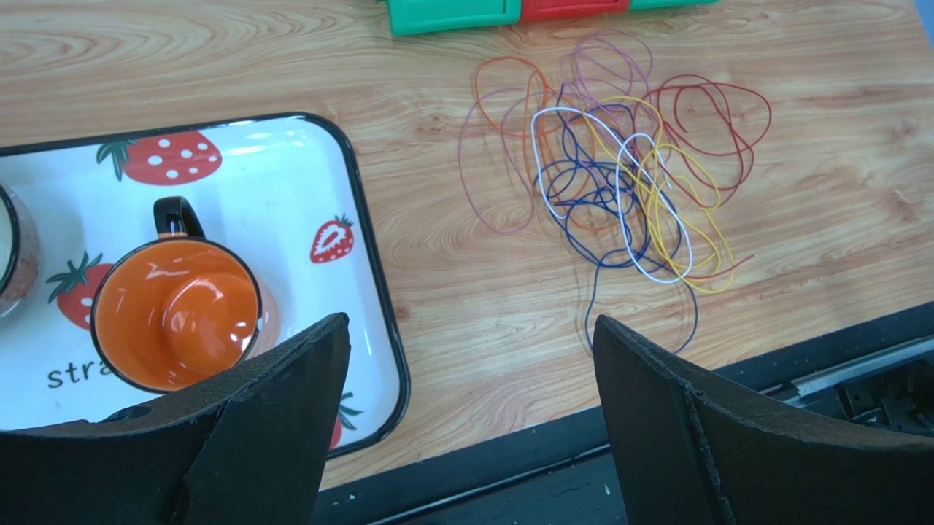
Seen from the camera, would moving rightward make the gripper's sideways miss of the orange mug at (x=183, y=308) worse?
Yes
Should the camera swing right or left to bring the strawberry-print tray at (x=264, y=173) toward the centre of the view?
Left
